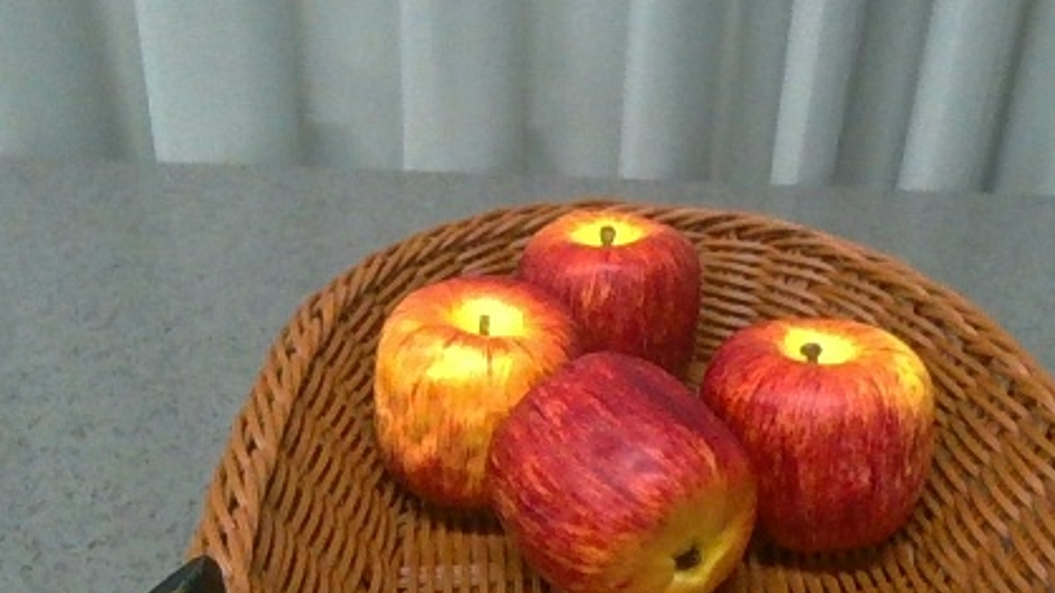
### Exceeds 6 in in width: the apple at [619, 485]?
No.

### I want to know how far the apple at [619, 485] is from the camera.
25.4 cm.

